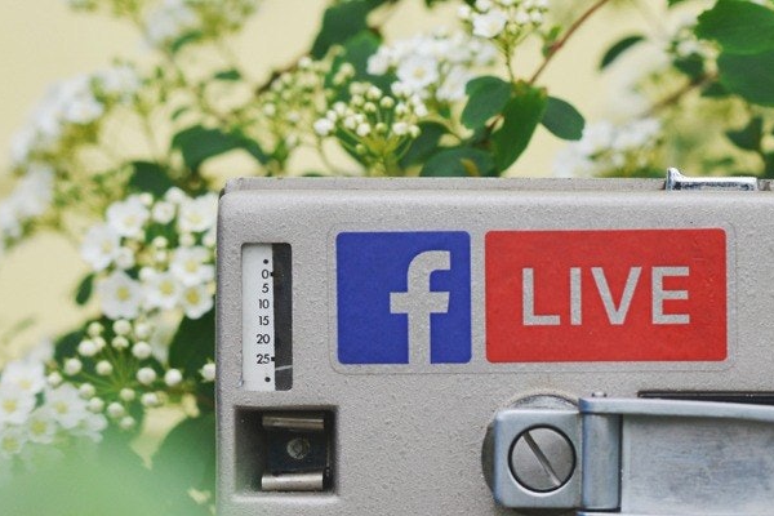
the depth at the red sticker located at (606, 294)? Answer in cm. approximately 31.8 centimetres
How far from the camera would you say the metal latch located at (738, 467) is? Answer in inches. approximately 12.3 inches
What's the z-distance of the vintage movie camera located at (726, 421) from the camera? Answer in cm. approximately 31.2 centimetres
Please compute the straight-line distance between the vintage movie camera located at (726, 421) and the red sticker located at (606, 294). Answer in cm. approximately 2.6 centimetres
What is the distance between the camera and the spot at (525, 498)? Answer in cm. approximately 31.6 centimetres
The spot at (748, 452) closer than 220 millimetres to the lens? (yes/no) no
